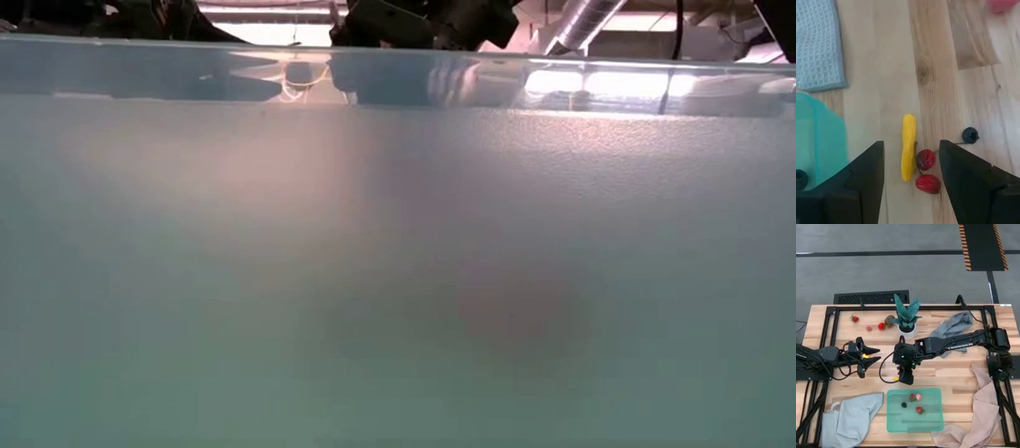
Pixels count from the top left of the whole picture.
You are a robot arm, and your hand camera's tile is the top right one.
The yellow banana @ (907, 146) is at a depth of 20 cm.
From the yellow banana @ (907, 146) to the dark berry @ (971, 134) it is 6 cm.
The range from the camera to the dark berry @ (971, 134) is 19 cm.
